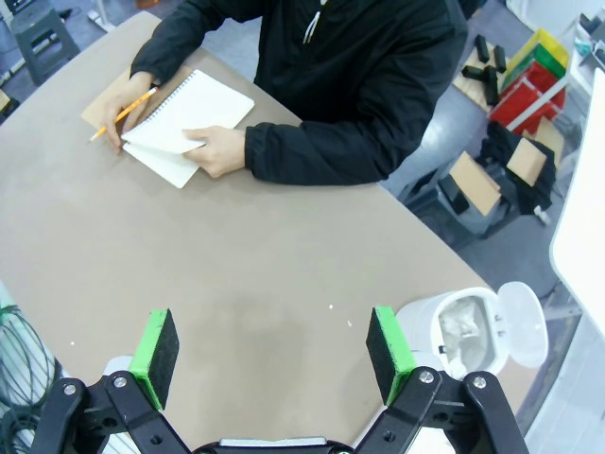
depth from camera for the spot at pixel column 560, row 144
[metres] 1.514
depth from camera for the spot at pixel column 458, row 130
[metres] 1.802
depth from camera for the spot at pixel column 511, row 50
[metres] 2.167
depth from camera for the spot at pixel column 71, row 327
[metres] 0.446
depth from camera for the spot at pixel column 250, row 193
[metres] 0.551
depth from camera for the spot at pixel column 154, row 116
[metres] 0.557
